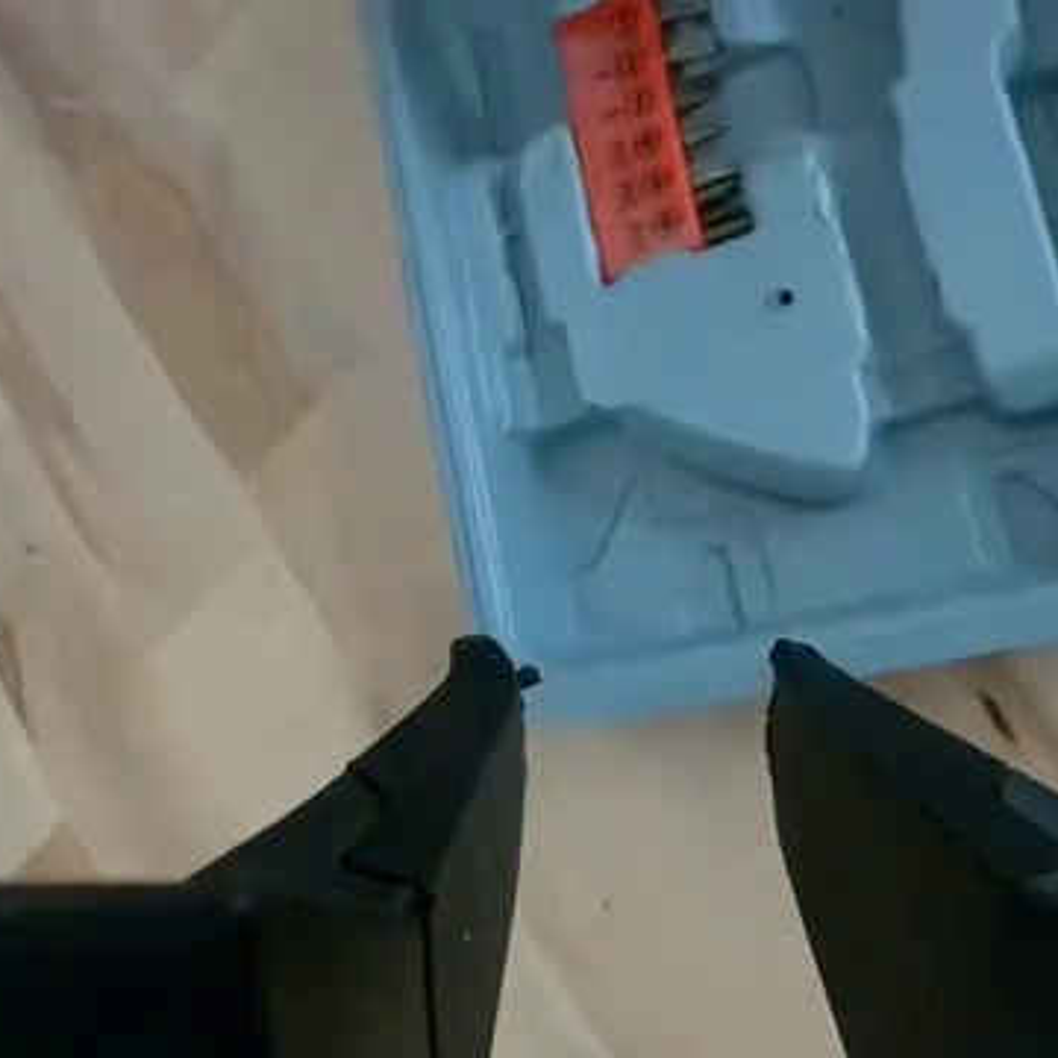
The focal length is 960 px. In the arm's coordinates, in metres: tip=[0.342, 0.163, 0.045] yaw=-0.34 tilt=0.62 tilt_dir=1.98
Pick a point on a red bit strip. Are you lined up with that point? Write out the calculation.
Red bit strip: at (639, 133)
Going straight down, the gripper lands at: (742, 675)
Offset right in the picture ~ -0.019 m
Offset up in the picture ~ 0.091 m
Picture right, in the arm's axes = (cos(yaw), sin(yaw)) = (cos(-0.34), sin(-0.34)) = (0.943, -0.333)
Picture up, in the arm's axes = (-sin(yaw), cos(yaw)) = (0.333, 0.943)
Move = offset right * picture right + offset up * picture up = -0.019 * (0.943, -0.333) + 0.091 * (0.333, 0.943) = (0.012, 0.092) m
New position = tip + move = (0.342, 0.163) + (0.012, 0.092) = (0.354, 0.255) m
Length of the move = sqrt(0.012**2 + 0.092**2) = 0.093 m
Lined up (within 0.02 m)? 0.093 >= 0.02, so no
